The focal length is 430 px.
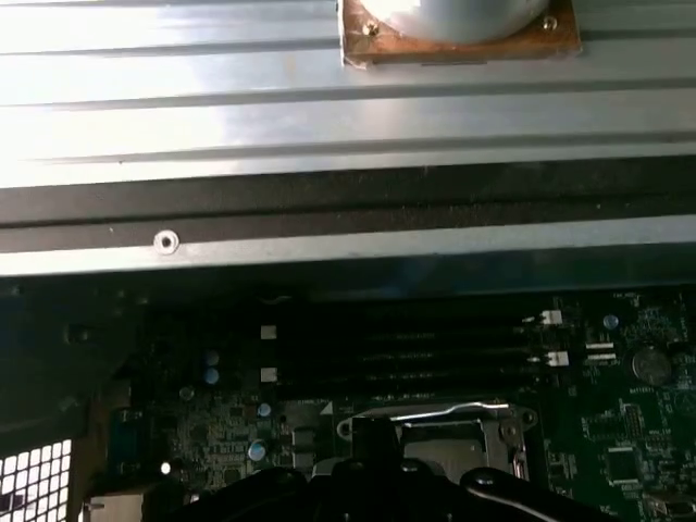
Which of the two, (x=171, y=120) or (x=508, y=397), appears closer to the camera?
(x=508, y=397)

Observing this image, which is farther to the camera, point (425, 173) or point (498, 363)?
point (498, 363)

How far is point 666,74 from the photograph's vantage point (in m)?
0.289

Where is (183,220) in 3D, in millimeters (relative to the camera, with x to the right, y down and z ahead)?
(-33, -9, 87)

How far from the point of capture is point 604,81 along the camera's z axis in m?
0.287

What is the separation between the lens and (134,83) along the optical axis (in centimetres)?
28.8

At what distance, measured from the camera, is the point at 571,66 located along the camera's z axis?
0.289 m

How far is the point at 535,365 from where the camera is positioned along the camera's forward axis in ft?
0.731

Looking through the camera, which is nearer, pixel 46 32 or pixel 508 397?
pixel 508 397

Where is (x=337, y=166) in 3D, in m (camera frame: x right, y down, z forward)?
(-0.007, -0.064, 0.275)

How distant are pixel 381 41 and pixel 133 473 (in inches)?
11.47

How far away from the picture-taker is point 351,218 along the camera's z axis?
0.285ft

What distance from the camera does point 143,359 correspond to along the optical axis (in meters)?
0.226

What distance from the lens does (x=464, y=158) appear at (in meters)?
0.276

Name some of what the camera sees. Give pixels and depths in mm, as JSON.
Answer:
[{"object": "bright rod", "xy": [437, 413], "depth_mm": 218}]

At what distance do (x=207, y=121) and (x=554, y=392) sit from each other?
0.265m

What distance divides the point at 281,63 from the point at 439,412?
0.797 feet

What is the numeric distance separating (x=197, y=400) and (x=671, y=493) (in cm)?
24.4
